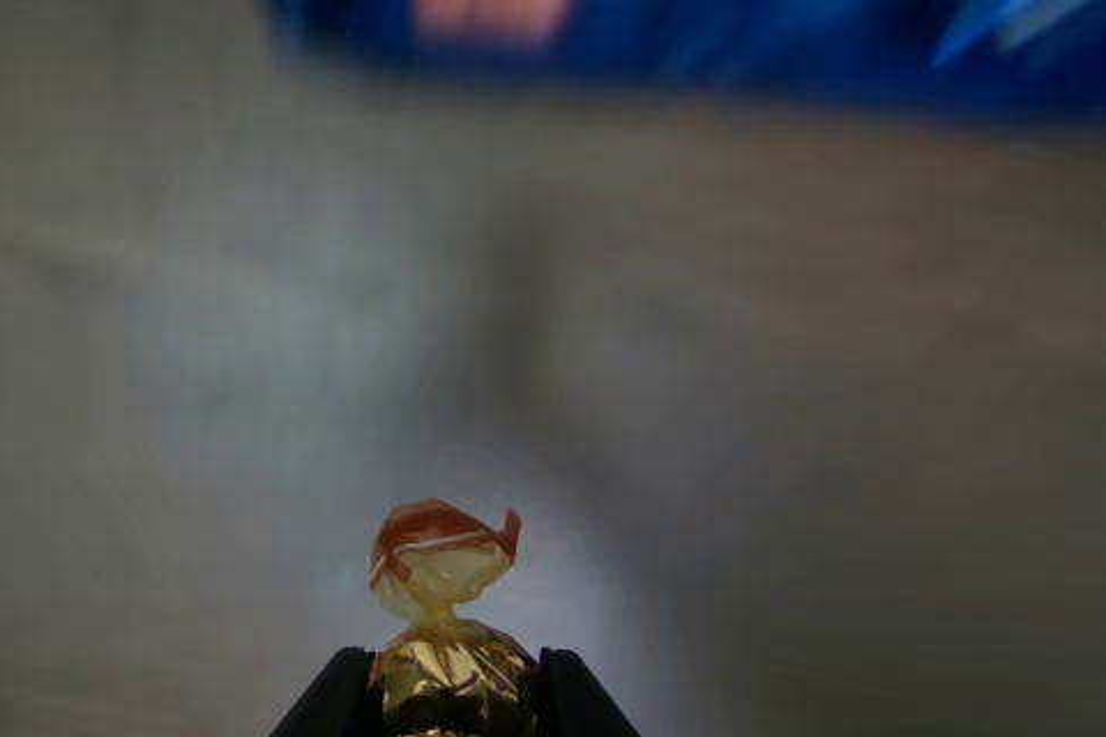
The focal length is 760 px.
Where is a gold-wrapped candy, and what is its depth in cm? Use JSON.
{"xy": [452, 671], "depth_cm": 8.4}
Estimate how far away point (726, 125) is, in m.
0.211
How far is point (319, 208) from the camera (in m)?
0.218
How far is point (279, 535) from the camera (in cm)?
23.1
